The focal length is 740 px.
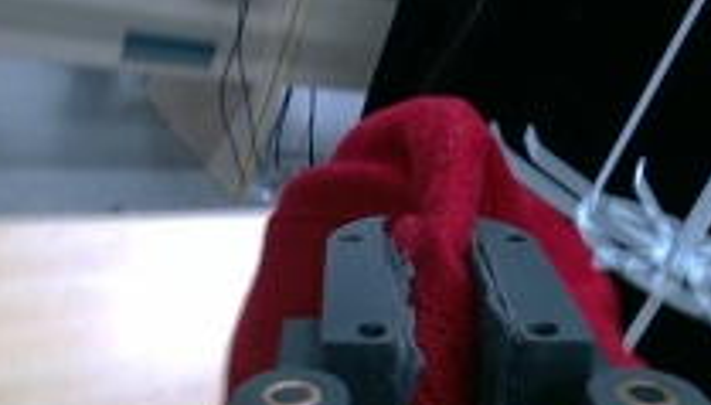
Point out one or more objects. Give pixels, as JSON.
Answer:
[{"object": "red cap", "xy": [430, 199]}]

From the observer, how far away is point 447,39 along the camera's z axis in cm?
152.6

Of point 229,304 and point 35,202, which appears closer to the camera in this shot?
point 229,304

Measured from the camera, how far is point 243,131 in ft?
5.896

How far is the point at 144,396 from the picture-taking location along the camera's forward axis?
0.426 meters

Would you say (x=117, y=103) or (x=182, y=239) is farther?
(x=117, y=103)

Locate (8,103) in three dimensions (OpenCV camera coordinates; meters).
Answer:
(-0.878, -0.248, 1.870)

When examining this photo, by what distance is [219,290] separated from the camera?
1.764ft

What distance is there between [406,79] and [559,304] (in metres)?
1.493

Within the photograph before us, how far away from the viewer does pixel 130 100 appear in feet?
7.016

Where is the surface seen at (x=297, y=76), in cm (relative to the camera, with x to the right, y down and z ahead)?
(-13.9, -30.0, 179.0)

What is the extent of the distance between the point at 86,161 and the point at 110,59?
33.7 cm

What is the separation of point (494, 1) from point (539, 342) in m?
1.485

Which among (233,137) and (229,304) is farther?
(233,137)

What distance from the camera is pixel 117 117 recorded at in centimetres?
200.9

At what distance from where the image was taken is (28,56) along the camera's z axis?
4.657 ft

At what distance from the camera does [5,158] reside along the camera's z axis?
64.82 inches

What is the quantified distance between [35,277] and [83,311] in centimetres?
4.4
